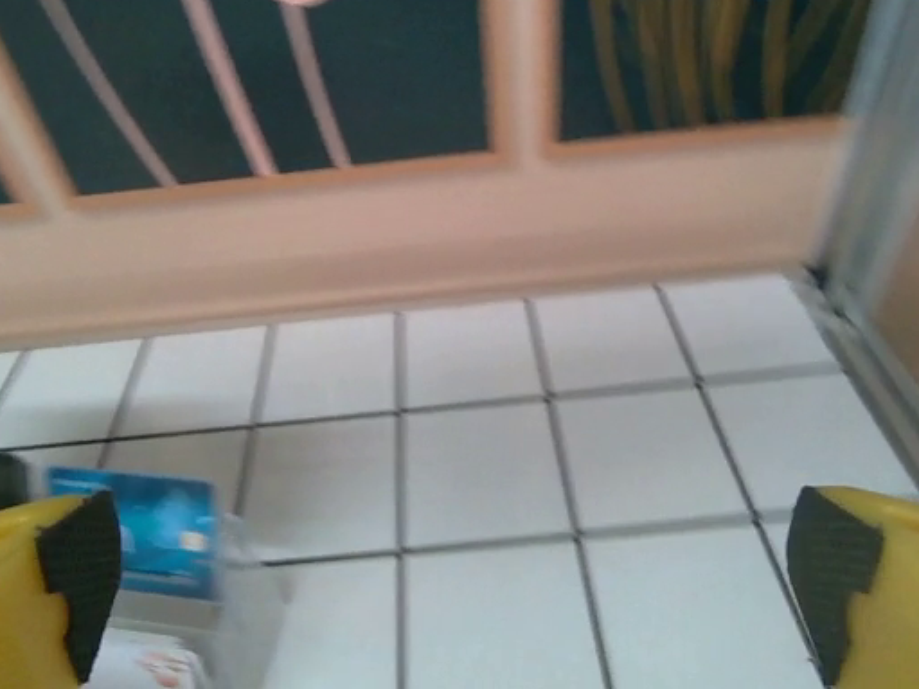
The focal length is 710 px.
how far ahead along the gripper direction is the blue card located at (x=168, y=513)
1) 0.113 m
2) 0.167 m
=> 2)
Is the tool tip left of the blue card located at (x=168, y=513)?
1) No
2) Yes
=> 1)
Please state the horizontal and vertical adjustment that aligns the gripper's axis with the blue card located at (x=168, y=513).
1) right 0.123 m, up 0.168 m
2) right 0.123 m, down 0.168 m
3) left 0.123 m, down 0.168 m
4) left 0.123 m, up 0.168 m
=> 3)
